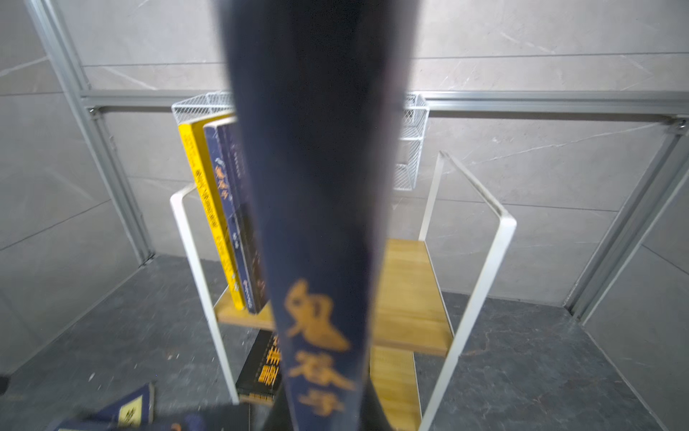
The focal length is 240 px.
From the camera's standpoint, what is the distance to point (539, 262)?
1.846 feet

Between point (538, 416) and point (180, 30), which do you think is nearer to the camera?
point (538, 416)

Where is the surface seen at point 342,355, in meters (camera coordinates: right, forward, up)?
(0.003, 0.047, -0.025)

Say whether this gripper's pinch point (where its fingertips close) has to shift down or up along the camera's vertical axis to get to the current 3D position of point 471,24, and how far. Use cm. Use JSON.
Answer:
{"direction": "up", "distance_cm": 34.8}

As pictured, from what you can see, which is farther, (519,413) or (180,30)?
(180,30)

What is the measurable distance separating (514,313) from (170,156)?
0.908m

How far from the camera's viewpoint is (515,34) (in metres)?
0.396

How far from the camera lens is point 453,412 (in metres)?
0.395

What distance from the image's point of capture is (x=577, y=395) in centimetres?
41.6

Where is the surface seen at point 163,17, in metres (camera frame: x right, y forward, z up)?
(-0.327, 0.480, 0.370)

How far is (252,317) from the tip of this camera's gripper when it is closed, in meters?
0.236

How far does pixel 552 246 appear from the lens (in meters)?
0.541

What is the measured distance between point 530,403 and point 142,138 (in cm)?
96.6

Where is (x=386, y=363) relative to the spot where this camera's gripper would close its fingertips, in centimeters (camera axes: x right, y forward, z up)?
(10.1, 32.1, -18.7)

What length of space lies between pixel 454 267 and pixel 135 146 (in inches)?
34.35

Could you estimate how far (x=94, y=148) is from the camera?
0.618 m

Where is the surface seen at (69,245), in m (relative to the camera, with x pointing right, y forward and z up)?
(-0.632, 0.588, -0.065)

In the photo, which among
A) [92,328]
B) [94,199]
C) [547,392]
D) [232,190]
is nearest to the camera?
[232,190]

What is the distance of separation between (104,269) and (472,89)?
0.980 meters

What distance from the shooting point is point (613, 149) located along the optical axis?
0.443m

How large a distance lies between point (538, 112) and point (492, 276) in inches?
15.70

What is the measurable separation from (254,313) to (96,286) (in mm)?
642

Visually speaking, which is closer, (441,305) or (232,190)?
(232,190)

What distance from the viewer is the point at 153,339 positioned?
1.662 ft

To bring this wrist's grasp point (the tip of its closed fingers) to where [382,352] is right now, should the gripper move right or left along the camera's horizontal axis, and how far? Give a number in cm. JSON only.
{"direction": "right", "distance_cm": 9.7}

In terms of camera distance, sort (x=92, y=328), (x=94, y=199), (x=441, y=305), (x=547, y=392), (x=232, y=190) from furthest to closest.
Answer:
(x=94, y=199)
(x=92, y=328)
(x=547, y=392)
(x=441, y=305)
(x=232, y=190)

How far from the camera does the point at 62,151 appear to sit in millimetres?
563
